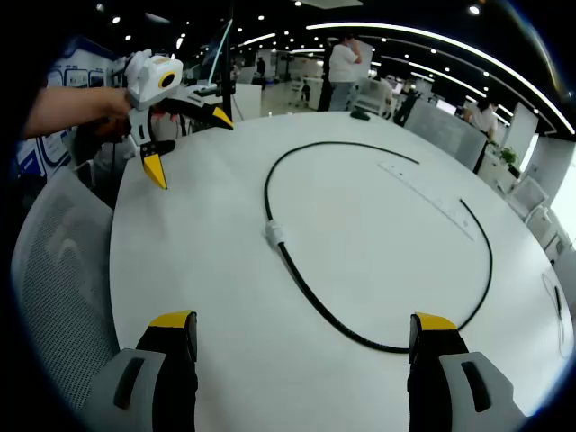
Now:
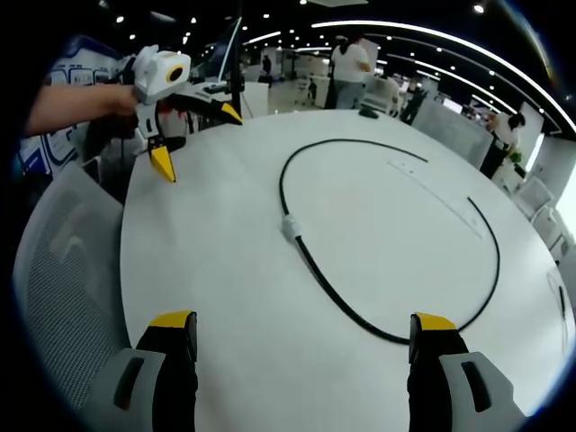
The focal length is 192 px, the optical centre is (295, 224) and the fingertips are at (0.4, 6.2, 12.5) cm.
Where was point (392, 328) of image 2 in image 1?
[378, 336]
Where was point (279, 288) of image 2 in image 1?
[262, 294]
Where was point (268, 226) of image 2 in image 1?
[253, 231]
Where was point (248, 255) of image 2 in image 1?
[233, 260]
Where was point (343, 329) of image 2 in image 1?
[327, 336]
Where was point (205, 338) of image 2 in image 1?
[202, 340]
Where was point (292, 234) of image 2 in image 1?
[275, 240]
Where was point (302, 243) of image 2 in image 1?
[285, 249]
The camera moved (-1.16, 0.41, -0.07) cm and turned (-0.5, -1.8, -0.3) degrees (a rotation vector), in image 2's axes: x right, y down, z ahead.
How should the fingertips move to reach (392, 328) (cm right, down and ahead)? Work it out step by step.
Match in image 1: (378, 336)
Lens distortion: too large to triangulate
Depth by eye ≈ 16.0 cm
Right of the camera ≈ 10.3 cm
Down from the camera ≈ 11.0 cm
Offset = (right, down, depth) − fingertips = (10.3, 11.0, 16.0) − (0.4, 6.2, 12.5) = (9.9, 4.8, 3.5) cm
If I closed now, would that point be between the fingertips? no
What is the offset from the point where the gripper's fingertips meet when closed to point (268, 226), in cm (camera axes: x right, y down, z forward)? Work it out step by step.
Match in image 1: (253, 231)
Lens distortion: small
With the camera's turn undone = (253, 231) rotated by (0.5, 1.8, 0.3) degrees = (259, 229)
Parallax in x = 259 − 268 = -9 px, too small to triangulate
Depth by eye ≈ 25.0 cm
Right of the camera = (x − centre x) × depth ÷ focal length = (268 − 295) × 25.0 ÷ 192 = -3.5 cm
Down from the camera = (y − centre y) × depth ÷ focal length = (226 − 224) × 25.0 ÷ 192 = 0.3 cm
Offset = (right, down, depth) − fingertips = (-3.5, 0.3, 25.0) − (0.4, 6.2, 12.5) = (-3.9, -5.9, 12.5) cm
If I closed now, would that point be between the fingertips? no
